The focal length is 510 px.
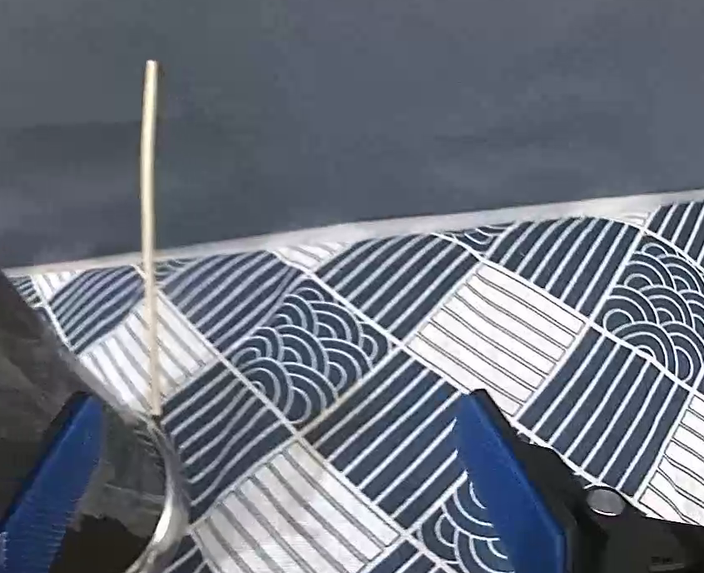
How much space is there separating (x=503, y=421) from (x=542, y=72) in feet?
0.658

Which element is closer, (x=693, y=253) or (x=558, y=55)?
(x=558, y=55)

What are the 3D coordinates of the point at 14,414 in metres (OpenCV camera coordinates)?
(-0.100, 0.041, 0.127)

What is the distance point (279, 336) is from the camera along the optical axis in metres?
0.286

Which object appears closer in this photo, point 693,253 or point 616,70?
point 616,70

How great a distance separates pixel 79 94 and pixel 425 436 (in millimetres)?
257

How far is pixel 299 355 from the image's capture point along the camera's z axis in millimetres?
276

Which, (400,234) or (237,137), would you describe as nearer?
(237,137)

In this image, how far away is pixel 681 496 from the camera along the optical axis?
7.49 inches

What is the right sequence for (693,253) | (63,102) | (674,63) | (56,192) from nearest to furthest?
(674,63), (63,102), (693,253), (56,192)

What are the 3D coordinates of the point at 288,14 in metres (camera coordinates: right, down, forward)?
(-0.026, -0.126, 0.214)

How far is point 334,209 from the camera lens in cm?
31.3

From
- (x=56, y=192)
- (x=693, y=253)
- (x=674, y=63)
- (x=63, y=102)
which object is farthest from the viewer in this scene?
(x=56, y=192)

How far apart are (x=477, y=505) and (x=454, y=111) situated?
0.635 ft

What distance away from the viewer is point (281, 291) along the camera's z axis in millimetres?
306

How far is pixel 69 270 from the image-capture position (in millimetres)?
355

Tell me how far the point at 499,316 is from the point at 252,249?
0.166 meters

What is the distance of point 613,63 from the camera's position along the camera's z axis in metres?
0.227

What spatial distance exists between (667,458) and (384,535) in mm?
140

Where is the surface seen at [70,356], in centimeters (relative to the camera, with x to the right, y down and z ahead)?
(-10.9, 2.9, 17.7)

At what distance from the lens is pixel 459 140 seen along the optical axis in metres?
0.271

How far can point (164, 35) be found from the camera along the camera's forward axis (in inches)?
8.59

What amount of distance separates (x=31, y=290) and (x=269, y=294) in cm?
20.5
